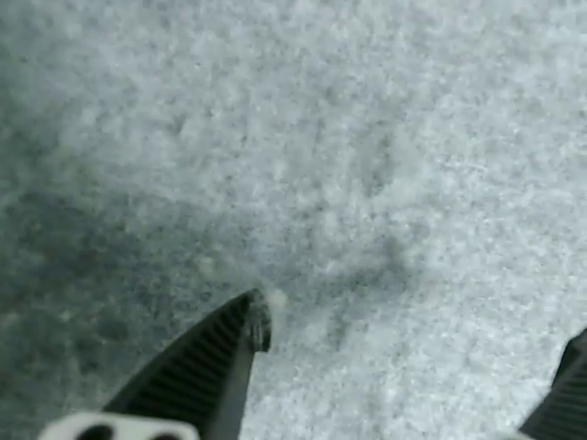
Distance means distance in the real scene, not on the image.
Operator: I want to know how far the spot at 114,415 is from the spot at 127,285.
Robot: 5.7 cm
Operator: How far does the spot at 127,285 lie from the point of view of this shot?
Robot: 12.6 cm
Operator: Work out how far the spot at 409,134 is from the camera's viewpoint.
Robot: 15.0 cm
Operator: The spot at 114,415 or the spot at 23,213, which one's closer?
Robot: The spot at 114,415
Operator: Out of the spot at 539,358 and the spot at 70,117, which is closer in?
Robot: The spot at 70,117
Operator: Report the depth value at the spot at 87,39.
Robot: 13.0 cm
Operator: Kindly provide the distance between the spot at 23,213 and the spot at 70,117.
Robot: 3.2 cm
